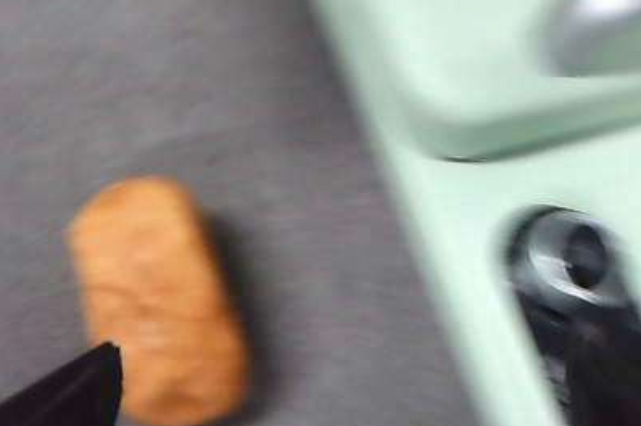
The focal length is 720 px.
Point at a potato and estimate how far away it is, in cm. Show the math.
Location: (157, 298)
Edges: (113, 183), (201, 425)
Apparent span = √((201 − 113)² + (425 − 183)²) = 258 px
Physical span ≈ 9.7 cm
Depth = focal length × physical span ÷ apparent span = 720 × 9.7 ÷ 258 = 27.1 cm
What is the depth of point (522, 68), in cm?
26.5
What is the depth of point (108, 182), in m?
0.32
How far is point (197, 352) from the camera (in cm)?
25.7
